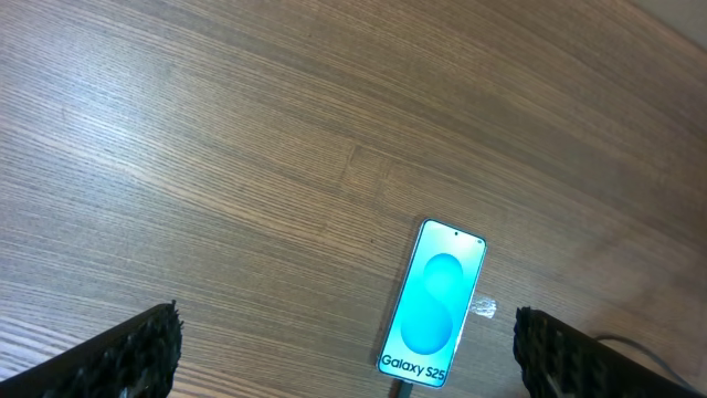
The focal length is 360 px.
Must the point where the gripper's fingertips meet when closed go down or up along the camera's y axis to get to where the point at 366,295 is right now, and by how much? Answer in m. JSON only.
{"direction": "down", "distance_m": 0.052}

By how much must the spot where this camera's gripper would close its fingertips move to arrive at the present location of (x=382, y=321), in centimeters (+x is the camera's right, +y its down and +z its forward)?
(2.7, 7.7, 23.2)

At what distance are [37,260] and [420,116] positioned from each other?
1.100 feet

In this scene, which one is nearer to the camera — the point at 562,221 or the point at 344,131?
the point at 344,131

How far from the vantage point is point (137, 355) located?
77mm

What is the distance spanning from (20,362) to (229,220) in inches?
6.96

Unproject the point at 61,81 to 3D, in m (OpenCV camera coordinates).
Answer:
(-0.226, -0.092, 0.274)

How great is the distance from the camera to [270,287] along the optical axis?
0.304 m

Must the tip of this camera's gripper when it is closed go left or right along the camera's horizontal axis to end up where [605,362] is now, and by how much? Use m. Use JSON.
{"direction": "right", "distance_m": 0.049}

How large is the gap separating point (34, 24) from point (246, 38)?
0.156 m

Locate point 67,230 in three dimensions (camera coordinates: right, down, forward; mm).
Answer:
(-218, 23, 270)

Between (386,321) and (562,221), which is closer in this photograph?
(386,321)

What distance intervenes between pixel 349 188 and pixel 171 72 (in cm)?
17.7

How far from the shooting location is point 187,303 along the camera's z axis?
0.288 m

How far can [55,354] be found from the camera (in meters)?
0.265

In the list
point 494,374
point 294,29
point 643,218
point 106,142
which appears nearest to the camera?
point 106,142

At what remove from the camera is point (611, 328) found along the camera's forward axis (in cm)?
38.9

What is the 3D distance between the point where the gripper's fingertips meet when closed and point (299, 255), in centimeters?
22.2

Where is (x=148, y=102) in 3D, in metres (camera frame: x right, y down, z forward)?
(-0.166, -0.079, 0.288)

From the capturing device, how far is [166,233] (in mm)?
287

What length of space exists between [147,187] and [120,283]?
0.254 ft

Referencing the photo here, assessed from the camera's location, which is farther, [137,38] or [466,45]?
[466,45]

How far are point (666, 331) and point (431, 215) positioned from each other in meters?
0.324

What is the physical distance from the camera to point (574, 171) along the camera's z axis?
386mm

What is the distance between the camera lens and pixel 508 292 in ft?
1.180

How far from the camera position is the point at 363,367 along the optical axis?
1.053 feet

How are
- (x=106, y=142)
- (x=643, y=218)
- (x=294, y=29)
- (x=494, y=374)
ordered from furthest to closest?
(x=643, y=218), (x=494, y=374), (x=294, y=29), (x=106, y=142)
